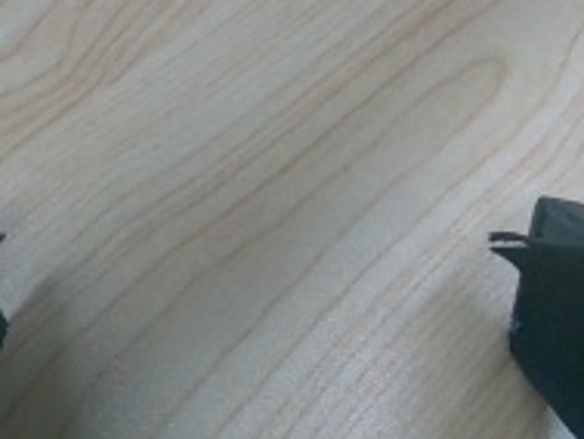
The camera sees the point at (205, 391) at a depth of 9.8 centimeters.
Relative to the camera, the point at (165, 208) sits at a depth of 11.0 centimeters.
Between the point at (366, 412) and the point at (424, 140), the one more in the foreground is the point at (366, 412).
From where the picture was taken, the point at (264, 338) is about 10.2 centimeters away.
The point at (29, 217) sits 10.6 centimeters from the camera.
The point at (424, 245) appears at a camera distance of 11.3 centimeters.
